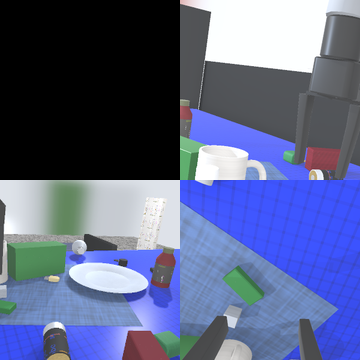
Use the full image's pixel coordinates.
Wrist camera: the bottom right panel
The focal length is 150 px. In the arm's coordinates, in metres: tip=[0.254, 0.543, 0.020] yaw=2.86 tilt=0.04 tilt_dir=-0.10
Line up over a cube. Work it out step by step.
Cube: pixel (232, 315)
Where the gripper would land: (273, 284)
Error right in the picture ≈ -0.053 m
Error up in the picture ≈ -0.041 m
Picture right, in the arm's axes = (cos(yaw), sin(yaw)) = (cos(2.86), sin(2.86)) = (-0.961, 0.278)
Picture up, in the arm's axes = (-sin(yaw), cos(yaw)) = (-0.278, -0.961)
Move = error right × picture right + error up × picture up = -0.053 × (-0.961, 0.278) + (-0.041) × (-0.278, -0.961) = (0.062, 0.025) m
Goal = tip + move = (0.254, 0.543) + (0.062, 0.025) = (0.316, 0.568) m
Distance to move = √(0.062² + 0.025²) = 0.067 m
Already lined up (within 0.02 m)? 0.067 ≥ 0.02, so no
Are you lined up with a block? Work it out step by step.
Block: pixel (243, 286)
Where the gripper would land: (273, 284)
Error right in the picture ≈ -0.037 m
Error up in the picture ≈ 0.004 m
Picture right, in the arm's axes = (cos(yaw), sin(yaw)) = (cos(2.86), sin(2.86)) = (-0.961, 0.278)
Picture up, in the arm's axes = (-sin(yaw), cos(yaw)) = (-0.278, -0.961)
Move = error right × picture right + error up × picture up = -0.037 × (-0.961, 0.278) + 0.004 × (-0.278, -0.961) = (0.034, -0.014) m
Goal = tip + move = (0.254, 0.543) + (0.034, -0.014) = (0.288, 0.529) m
Distance to move = √(0.034² + (-0.014)²) = 0.037 m
Lined up (within 0.02 m)? 0.037 ≥ 0.02, so no
